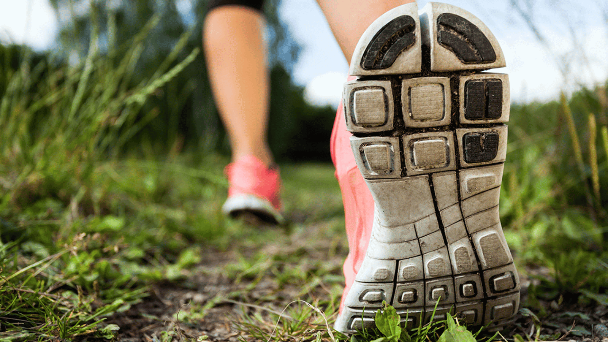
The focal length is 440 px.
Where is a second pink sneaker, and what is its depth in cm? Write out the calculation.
Pixel: (254, 190)
Endpoints: (236, 160), (273, 222)
Apparent size = √((273 - 236)² + (222 - 160)²) = 72 px
True size ≈ 11.1 cm
Depth = focal length · true size / apparent size = 440 · 11.1 / 72 = 67.8 cm
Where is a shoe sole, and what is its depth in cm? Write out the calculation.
Pixel: (252, 209)
Endpoints: (224, 203), (284, 218)
Apparent size = √((284 - 224)² + (218 - 203)²) = 62 px
True size ≈ 9.2 cm
Depth = focal length · true size / apparent size = 440 · 9.2 / 62 = 65.3 cm
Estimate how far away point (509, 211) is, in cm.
58.1
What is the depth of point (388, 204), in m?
0.323
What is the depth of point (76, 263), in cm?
40.2
